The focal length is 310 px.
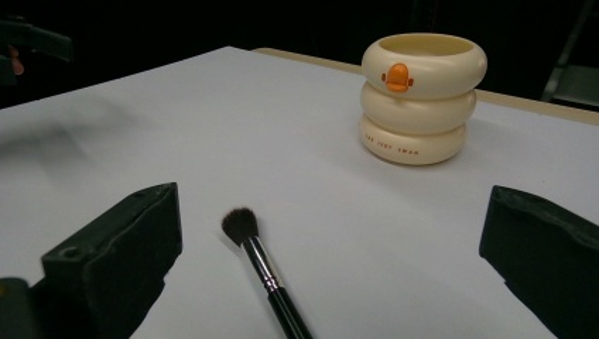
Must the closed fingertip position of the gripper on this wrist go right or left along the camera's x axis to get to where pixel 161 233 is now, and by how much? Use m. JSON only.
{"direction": "left", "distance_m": 0.043}

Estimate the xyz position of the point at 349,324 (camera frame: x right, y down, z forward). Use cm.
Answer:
(2.8, 8.6, 17.0)

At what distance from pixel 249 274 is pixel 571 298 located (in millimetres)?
169

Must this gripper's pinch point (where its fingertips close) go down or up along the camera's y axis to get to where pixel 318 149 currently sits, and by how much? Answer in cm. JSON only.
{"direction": "up", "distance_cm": 2.8}

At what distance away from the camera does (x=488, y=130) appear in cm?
32.6

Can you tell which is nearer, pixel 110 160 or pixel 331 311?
pixel 331 311

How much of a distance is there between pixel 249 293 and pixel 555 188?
249 mm

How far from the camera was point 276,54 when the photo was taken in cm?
69.5

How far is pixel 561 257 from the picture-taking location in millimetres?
66

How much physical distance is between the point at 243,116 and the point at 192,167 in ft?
0.38

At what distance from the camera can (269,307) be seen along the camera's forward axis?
0.597 feet

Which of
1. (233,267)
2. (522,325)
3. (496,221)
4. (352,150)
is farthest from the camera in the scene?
(352,150)

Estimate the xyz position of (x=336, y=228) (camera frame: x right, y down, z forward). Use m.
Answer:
(0.028, 0.044, 0.229)

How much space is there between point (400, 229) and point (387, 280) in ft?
0.15

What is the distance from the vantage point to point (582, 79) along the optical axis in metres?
1.25

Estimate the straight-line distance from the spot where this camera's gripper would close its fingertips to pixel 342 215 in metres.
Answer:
0.13

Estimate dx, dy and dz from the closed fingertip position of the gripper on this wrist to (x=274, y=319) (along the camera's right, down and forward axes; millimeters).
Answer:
(-23, 80, 63)

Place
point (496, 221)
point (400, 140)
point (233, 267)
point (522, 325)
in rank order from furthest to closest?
point (400, 140) > point (233, 267) > point (522, 325) > point (496, 221)

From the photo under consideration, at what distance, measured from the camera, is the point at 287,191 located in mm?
268

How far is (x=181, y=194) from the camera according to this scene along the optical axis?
0.904 feet

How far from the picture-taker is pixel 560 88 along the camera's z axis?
4.305 feet

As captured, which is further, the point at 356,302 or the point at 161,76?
the point at 161,76

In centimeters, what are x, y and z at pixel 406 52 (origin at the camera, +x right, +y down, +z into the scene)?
(10.6, -11.6, 30.4)

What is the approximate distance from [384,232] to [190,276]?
138 millimetres

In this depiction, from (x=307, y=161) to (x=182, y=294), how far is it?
0.16 meters

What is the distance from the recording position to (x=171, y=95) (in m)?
0.48
